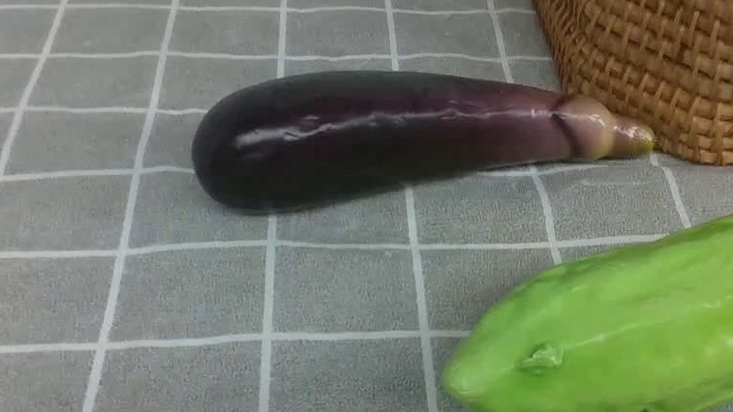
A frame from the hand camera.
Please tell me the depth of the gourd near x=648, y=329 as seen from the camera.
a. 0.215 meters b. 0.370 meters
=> a. 0.215 meters
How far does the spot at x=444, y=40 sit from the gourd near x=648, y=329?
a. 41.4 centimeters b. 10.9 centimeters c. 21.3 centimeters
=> c. 21.3 centimeters
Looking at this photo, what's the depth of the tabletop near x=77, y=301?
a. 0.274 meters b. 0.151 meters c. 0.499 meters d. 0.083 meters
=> a. 0.274 meters
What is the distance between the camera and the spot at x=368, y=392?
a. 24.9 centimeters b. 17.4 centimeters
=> a. 24.9 centimeters
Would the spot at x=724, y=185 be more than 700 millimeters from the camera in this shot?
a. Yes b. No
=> b. No
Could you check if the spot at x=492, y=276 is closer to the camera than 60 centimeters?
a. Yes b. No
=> a. Yes
